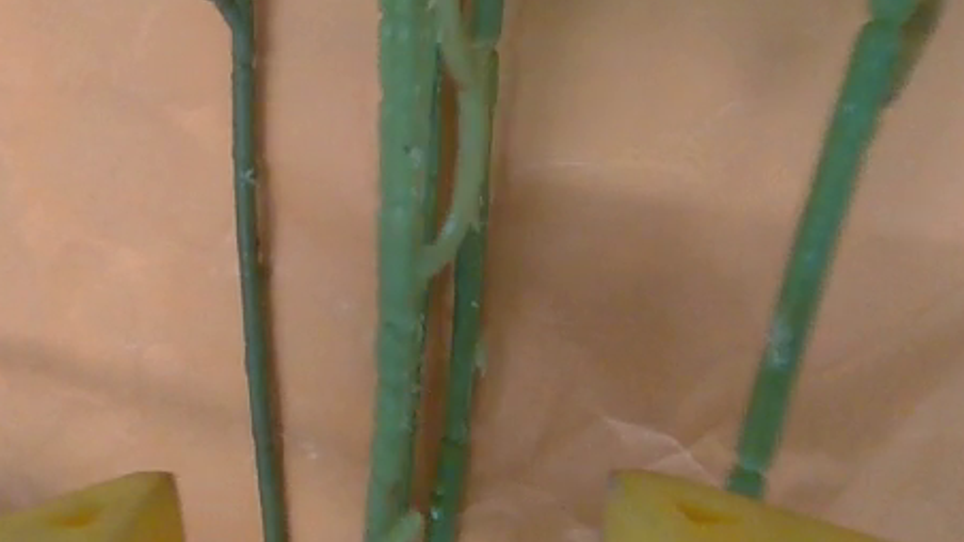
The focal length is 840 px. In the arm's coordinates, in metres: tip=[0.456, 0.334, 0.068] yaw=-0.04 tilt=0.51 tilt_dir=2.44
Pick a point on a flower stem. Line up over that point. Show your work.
Flower stem: pixel (877, 58)
Where the gripper would land: (511, 369)
Gap right in the image ~ 0.049 m
Gap up in the image ~ 0.051 m
Image right, in the arm's axes = (cos(yaw), sin(yaw)) = (cos(-0.04), sin(-0.04)) = (0.999, -0.040)
Image up, in the arm's axes = (-sin(yaw), cos(yaw)) = (0.040, 0.999)
Move = gap right * image right + gap up * image up = 0.049 * (0.999, -0.040) + 0.051 * (0.040, 0.999) = (0.051, 0.049) m
New position = tip + move = (0.456, 0.334) + (0.051, 0.049) = (0.507, 0.383) m
Length of the move = sqrt(0.051**2 + 0.049**2) = 0.071 m
Lined up before the move (within 0.02 m)? 0.071 >= 0.02, so no
